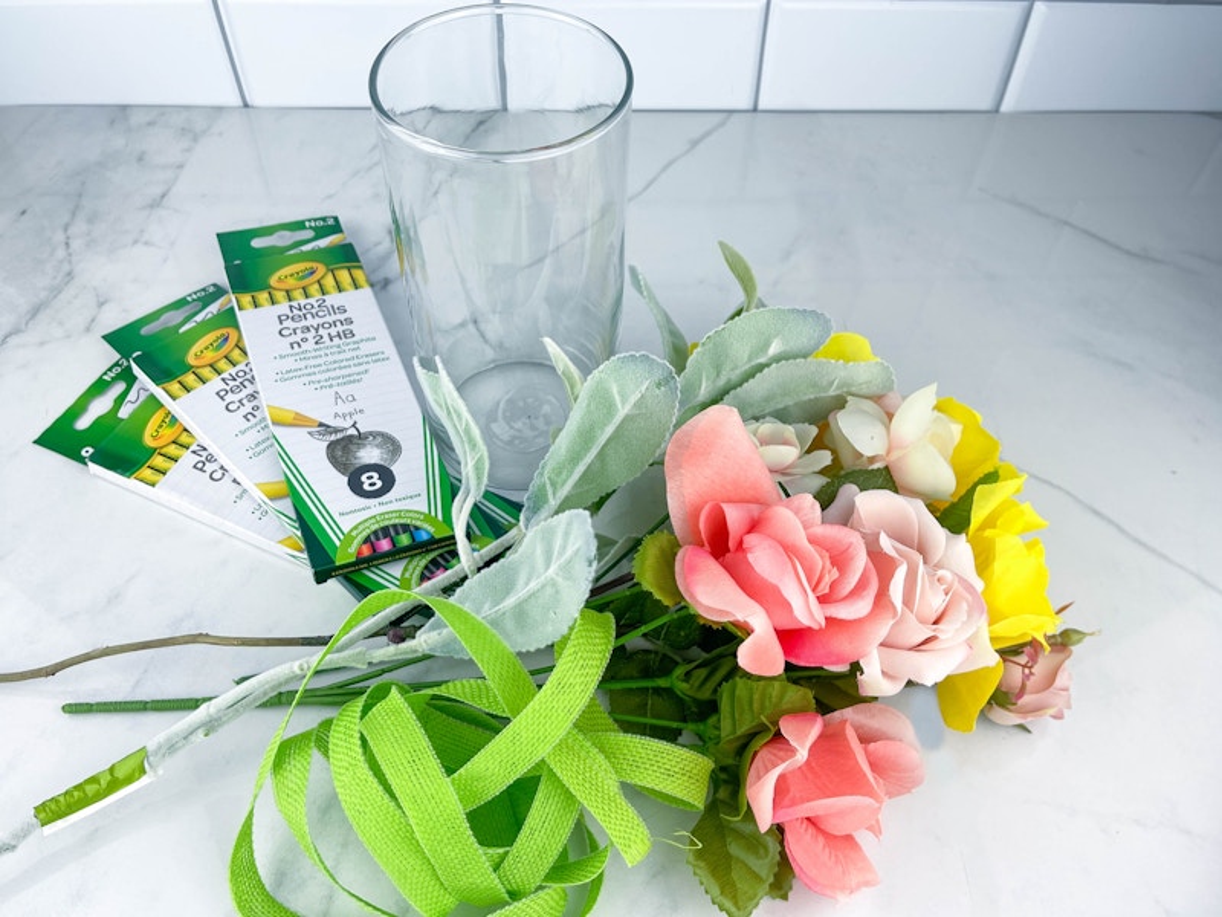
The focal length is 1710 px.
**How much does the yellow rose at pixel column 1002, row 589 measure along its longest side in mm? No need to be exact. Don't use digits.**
ninety-three millimetres

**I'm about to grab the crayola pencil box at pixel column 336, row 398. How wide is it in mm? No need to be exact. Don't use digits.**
sixty-five millimetres

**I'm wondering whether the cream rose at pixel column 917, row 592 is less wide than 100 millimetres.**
yes

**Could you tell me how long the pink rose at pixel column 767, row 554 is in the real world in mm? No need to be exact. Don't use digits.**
ninety-eight millimetres

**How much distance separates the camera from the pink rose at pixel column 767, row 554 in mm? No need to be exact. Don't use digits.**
five hundred seventy-nine millimetres

